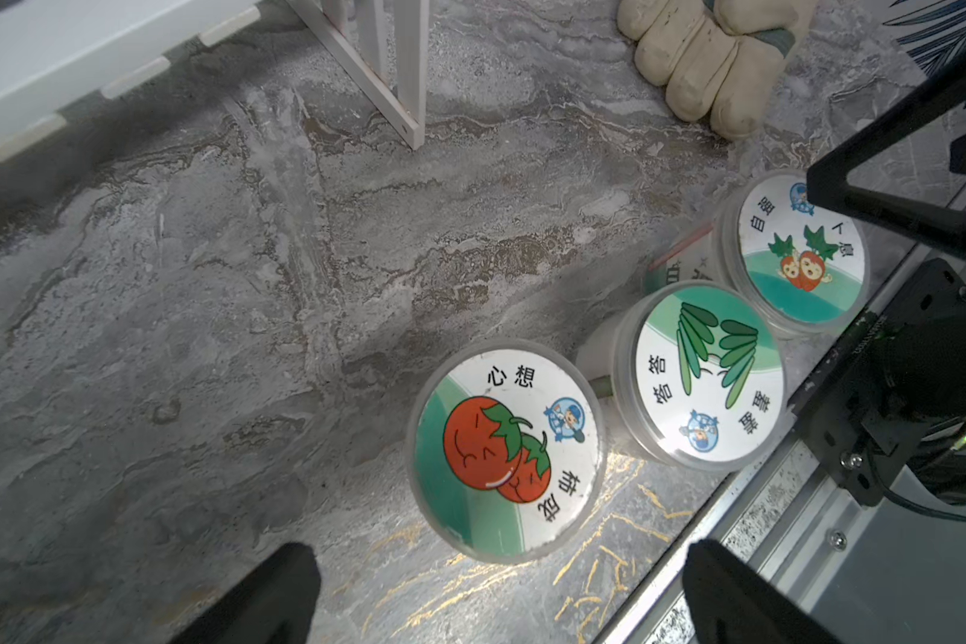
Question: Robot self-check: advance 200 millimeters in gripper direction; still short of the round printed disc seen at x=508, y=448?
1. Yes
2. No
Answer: 2.

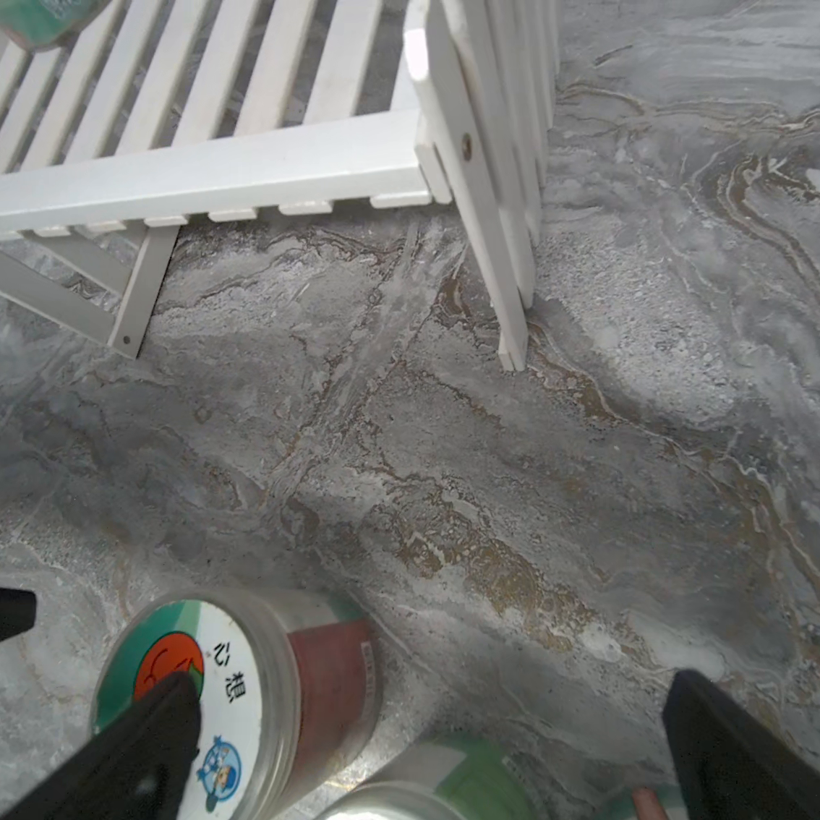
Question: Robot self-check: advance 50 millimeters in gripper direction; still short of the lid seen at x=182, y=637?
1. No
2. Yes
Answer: 2.

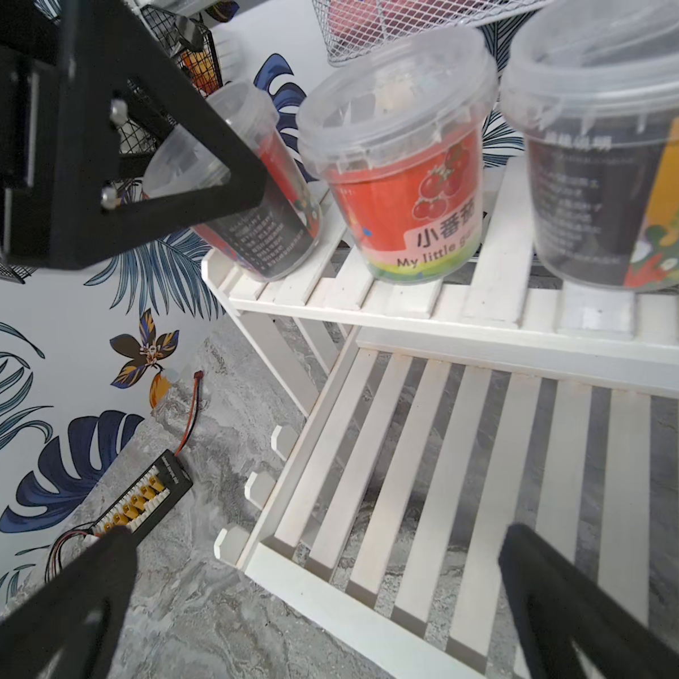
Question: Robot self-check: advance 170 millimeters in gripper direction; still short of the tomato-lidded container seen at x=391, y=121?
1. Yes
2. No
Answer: 2.

